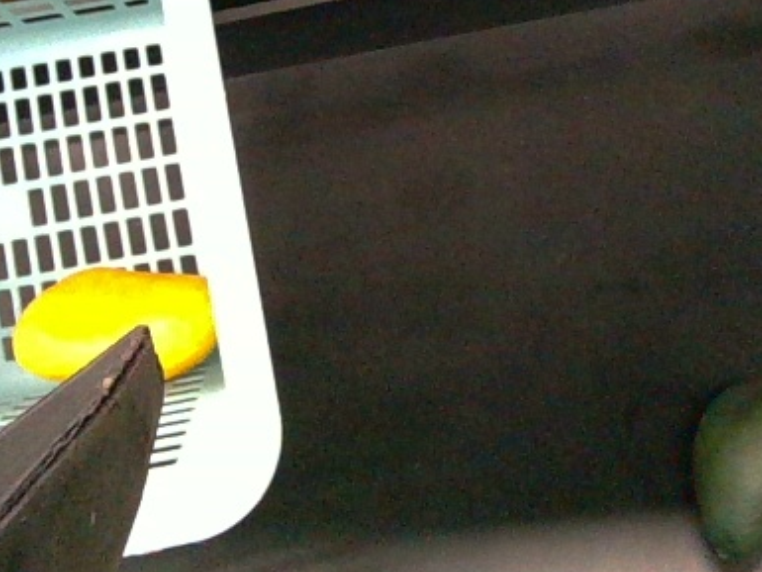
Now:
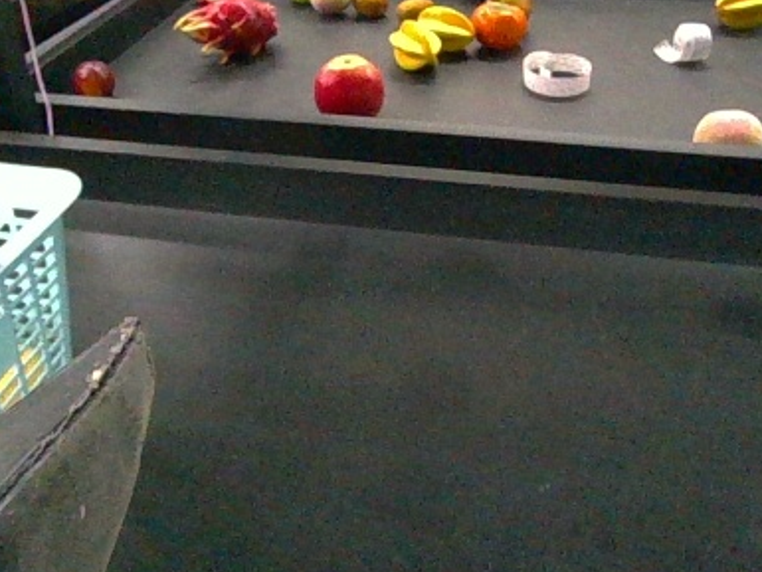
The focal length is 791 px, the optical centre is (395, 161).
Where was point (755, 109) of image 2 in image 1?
out of view
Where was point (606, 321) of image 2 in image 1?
[585, 82]
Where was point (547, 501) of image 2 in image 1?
[566, 269]
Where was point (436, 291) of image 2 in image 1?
[410, 102]
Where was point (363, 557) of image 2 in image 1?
[405, 369]
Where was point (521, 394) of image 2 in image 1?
[518, 177]
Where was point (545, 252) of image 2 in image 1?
[508, 31]
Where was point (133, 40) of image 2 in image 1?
out of view
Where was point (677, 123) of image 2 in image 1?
out of view
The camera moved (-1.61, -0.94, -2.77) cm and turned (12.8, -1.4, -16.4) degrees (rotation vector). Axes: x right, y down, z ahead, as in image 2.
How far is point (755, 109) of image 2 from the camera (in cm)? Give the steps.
Same point in image 1: out of view, so can't triangulate
Estimated depth: about 104.1 cm
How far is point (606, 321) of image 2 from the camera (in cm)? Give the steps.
Same point in image 1: (585, 82)
Lens distortion: small
Corrected for the turn = (585, 82) rotated by (-12.8, 1.4, 16.4) degrees = (597, 318)
Shift in x = 597 - 606 = -9 px, too small to triangulate
Estimated depth: about 71.2 cm
